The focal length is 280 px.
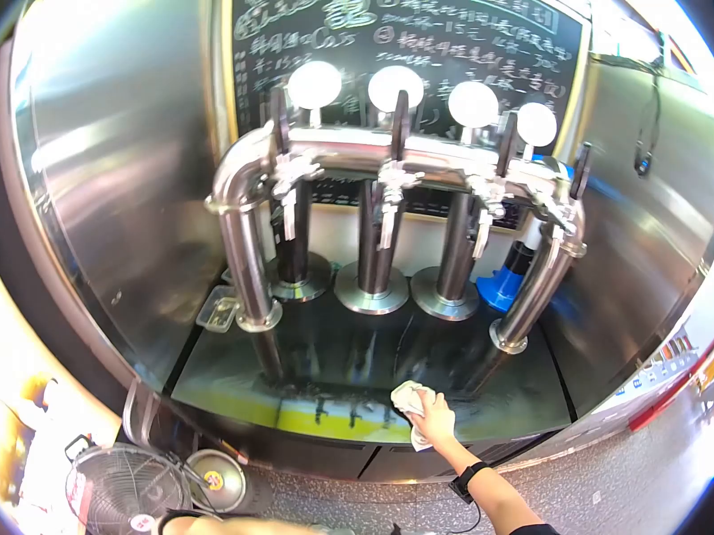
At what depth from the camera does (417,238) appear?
106.6cm

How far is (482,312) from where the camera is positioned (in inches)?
51.00

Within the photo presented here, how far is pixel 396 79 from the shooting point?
372 millimetres

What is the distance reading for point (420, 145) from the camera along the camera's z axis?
0.55 meters

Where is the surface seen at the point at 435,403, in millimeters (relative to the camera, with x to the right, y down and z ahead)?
(181, 311, 556)

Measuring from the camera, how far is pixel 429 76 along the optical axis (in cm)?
61.5

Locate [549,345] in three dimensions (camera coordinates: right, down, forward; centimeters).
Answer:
(65.6, 26.1, 73.6)

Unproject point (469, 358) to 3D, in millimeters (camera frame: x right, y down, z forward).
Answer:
(514, 415, 1134)

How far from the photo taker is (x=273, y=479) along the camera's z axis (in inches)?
42.88

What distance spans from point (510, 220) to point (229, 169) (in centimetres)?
96.1

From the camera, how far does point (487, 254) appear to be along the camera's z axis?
106.2cm

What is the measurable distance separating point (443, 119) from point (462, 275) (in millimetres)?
484

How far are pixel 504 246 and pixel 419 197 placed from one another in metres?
0.42

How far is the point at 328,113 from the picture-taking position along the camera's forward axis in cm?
72.8

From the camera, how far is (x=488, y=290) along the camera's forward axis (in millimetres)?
949
